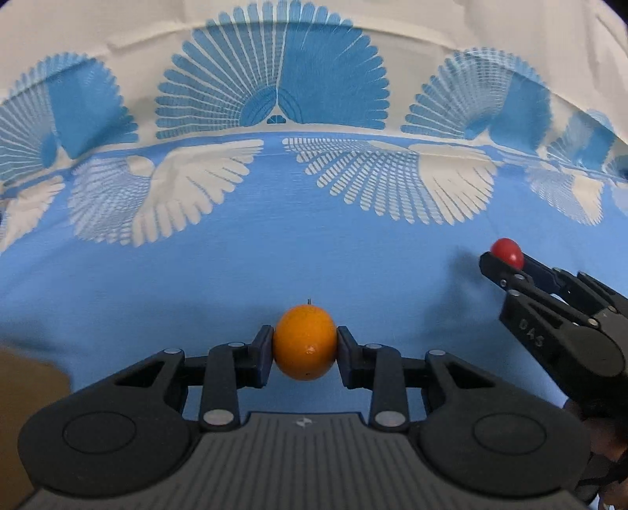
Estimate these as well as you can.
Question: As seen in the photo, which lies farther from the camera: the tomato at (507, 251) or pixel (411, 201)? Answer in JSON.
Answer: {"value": "pixel (411, 201)"}

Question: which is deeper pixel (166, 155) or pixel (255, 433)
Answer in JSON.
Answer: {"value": "pixel (166, 155)"}

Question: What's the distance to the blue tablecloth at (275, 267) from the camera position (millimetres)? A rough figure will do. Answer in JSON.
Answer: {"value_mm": 233}

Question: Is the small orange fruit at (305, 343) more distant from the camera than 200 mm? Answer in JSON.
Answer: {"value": false}

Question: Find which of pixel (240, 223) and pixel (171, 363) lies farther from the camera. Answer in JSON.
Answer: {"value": "pixel (240, 223)"}

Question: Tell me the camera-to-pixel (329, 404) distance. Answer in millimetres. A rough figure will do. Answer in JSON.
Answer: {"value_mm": 179}

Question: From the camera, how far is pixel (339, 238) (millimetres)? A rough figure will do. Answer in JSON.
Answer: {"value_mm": 250}

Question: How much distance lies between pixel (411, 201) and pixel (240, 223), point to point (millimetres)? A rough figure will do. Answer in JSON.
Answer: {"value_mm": 168}

